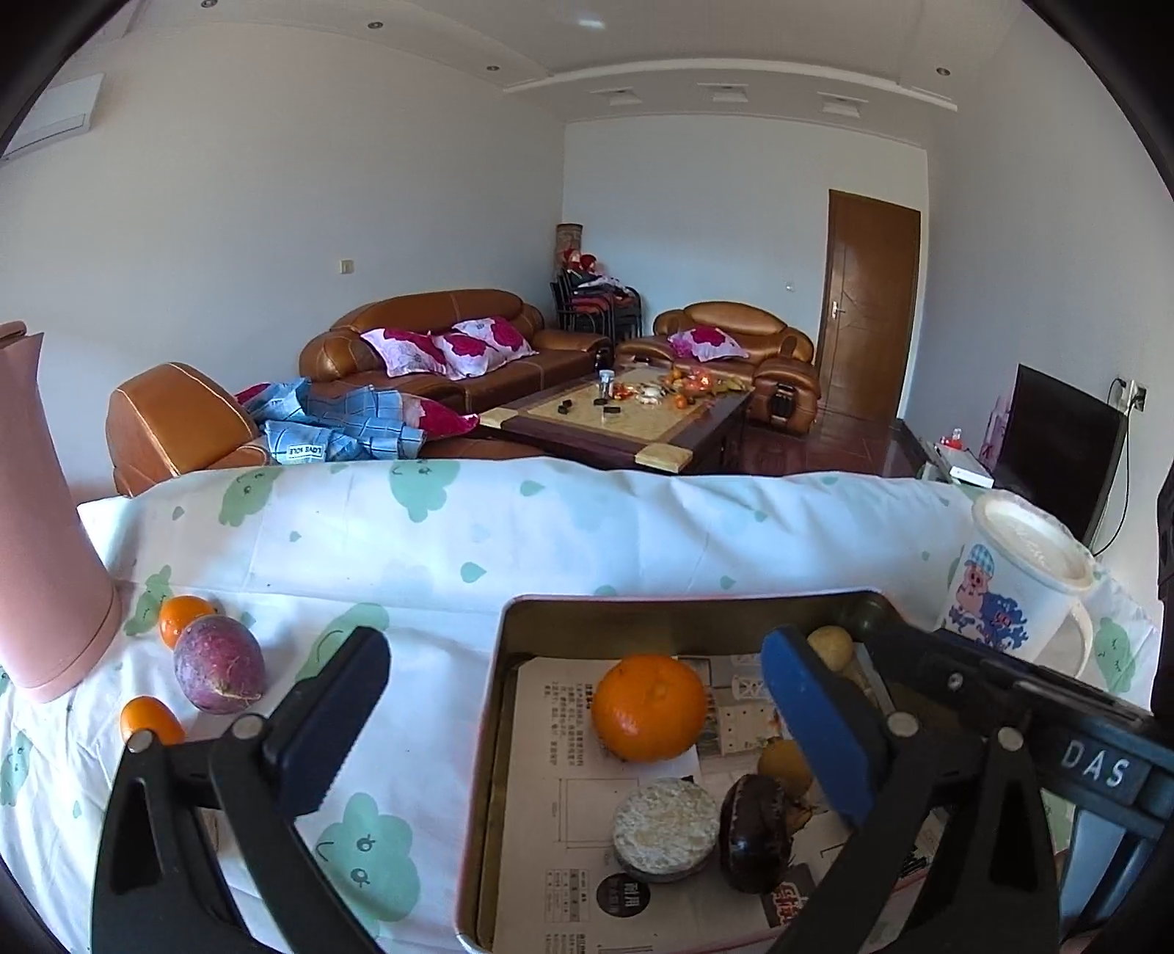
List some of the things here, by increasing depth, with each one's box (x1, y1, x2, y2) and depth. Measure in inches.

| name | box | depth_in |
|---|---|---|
| dark brown date | [718, 774, 792, 895] | 4.0 |
| white round pastry | [613, 778, 720, 882] | 4.4 |
| orange fruit | [591, 655, 708, 762] | 6.3 |
| metal tray | [455, 591, 902, 954] | 8.1 |
| brown leather sofa | [299, 290, 610, 413] | 81.3 |
| brown leather sofa | [616, 302, 820, 435] | 111.3 |

